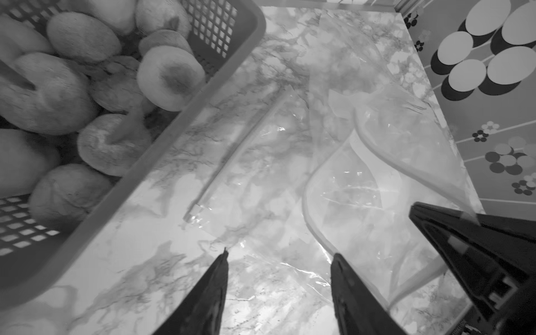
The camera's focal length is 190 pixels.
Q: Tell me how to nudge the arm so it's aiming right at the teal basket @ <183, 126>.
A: 9.4 centimeters to the left and 3.0 centimeters up, roughly.
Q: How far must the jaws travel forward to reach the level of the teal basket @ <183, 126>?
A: 11.9 centimeters or so.
